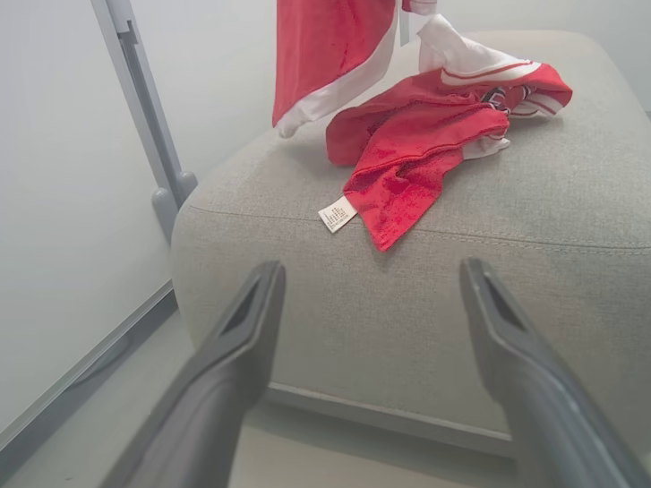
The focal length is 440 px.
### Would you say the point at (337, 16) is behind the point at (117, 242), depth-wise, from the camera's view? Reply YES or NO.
NO

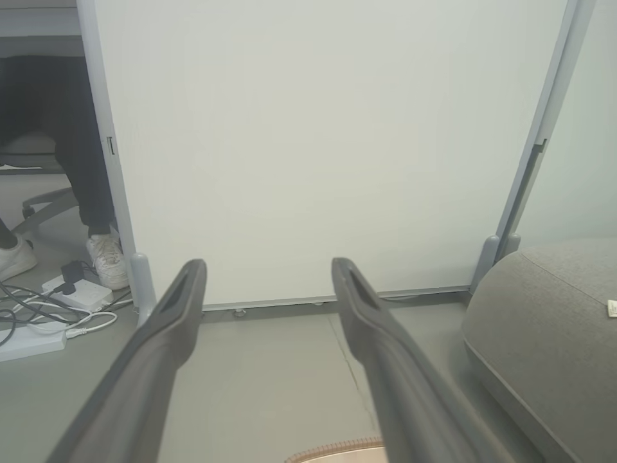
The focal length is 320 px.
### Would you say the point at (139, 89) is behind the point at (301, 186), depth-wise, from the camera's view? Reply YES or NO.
NO

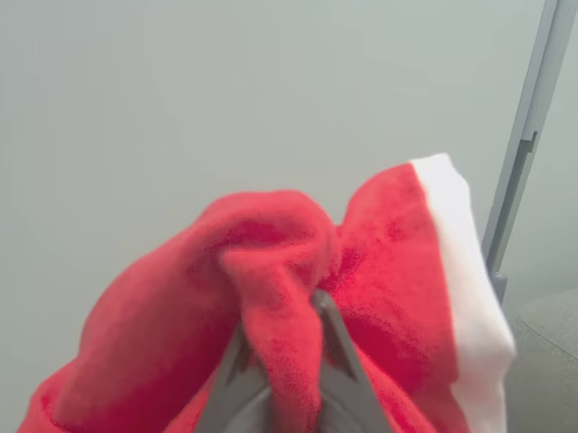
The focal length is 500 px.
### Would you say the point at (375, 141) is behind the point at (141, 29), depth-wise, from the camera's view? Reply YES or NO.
YES

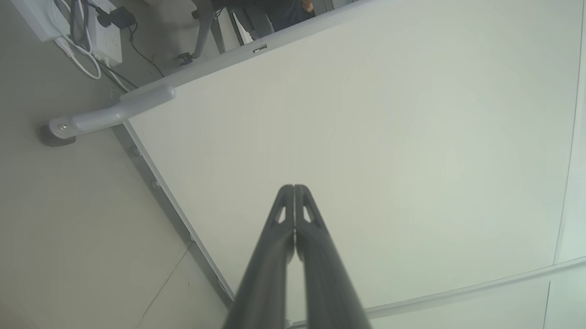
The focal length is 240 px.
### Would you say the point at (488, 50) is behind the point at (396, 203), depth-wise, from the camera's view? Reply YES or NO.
NO

